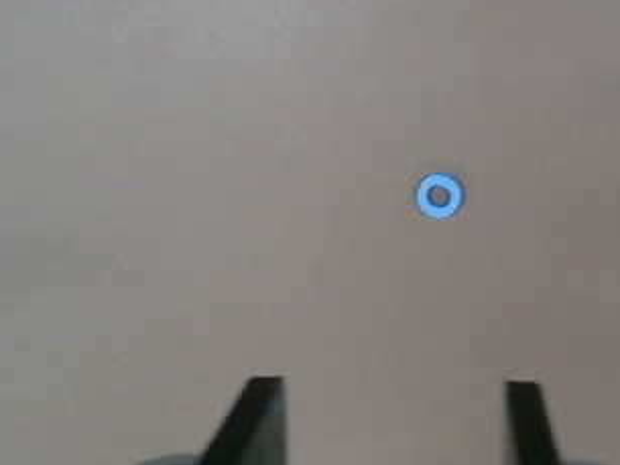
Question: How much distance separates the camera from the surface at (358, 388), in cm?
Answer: ~64.2 cm.

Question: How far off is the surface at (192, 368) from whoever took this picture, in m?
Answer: ~0.669 m.

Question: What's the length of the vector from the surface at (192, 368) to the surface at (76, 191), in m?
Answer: ~0.167 m.

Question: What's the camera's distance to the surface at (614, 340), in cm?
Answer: ~58.4 cm.

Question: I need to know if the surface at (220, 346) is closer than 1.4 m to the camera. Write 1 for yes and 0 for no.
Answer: 1

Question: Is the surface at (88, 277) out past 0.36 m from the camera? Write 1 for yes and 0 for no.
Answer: 1

